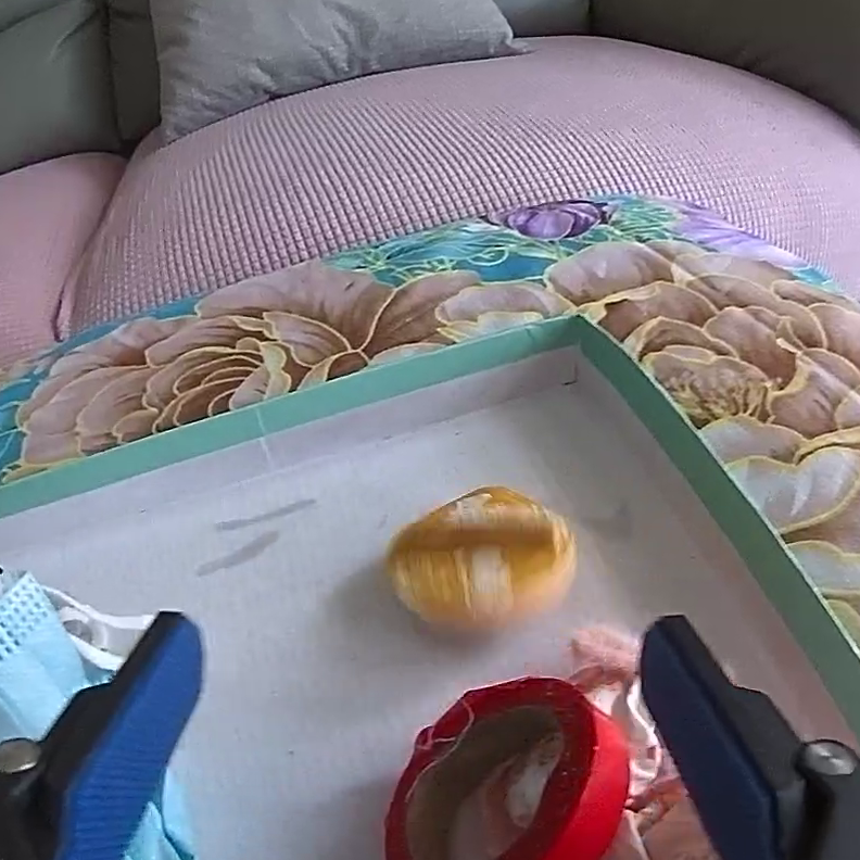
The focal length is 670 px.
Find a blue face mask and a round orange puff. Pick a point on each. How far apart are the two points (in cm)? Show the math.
Blue face mask: at (45, 672), depth ~ 12.1 cm
Round orange puff: at (481, 557), depth ~ 18.0 cm
Difference across the image ~ 9.9 cm
Depth difference = 18.0 - 12.1 = 5.9 cm
Straight-line distance = sqrt(difference across the image**2 + depth difference**2) = sqrt(9.9**2 + 5.9**2) = 11.5 cm
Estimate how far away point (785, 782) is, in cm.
6.4
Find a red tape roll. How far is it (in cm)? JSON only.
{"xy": [505, 791], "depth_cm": 13.8}
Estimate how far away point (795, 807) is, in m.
0.061
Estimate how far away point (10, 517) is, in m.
0.215
